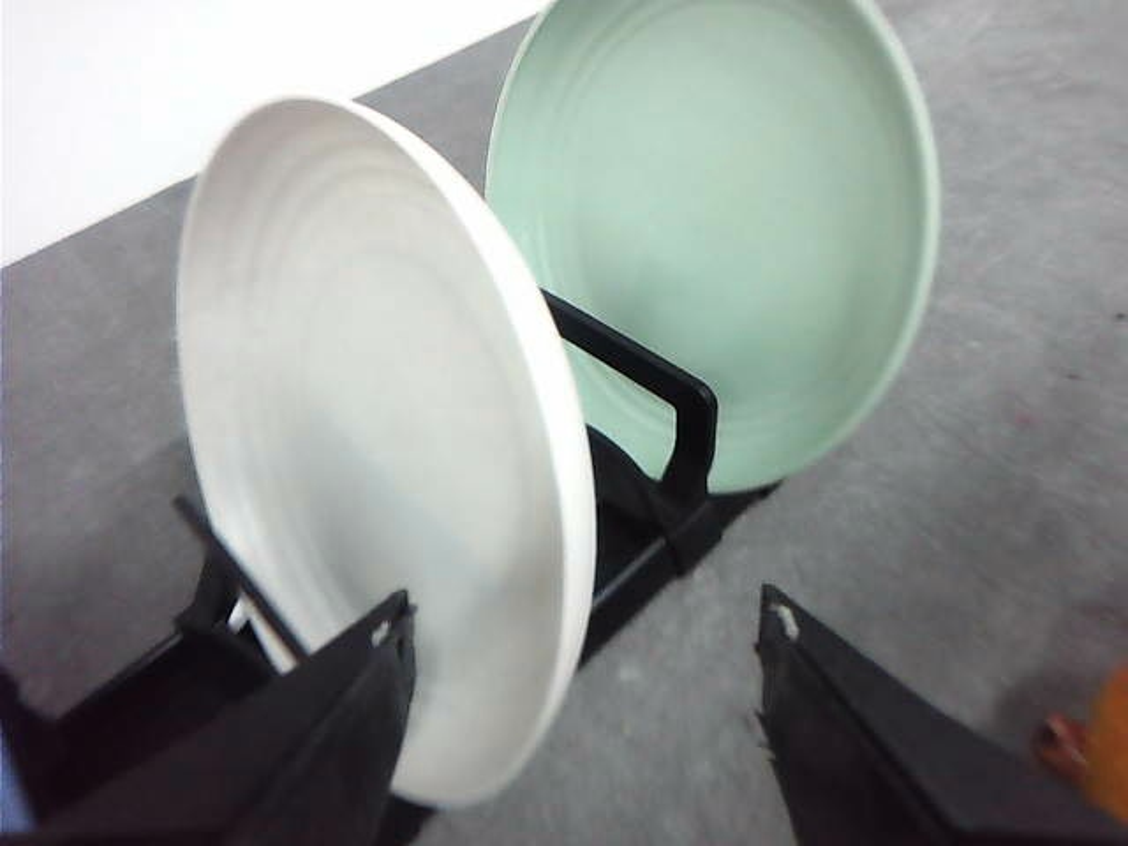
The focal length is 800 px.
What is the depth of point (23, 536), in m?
0.36
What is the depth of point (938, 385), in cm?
37.4
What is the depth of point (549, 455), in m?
0.18
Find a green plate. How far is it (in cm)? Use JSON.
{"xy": [711, 171], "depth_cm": 31.5}
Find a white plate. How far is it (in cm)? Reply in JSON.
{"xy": [385, 423], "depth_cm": 25.9}
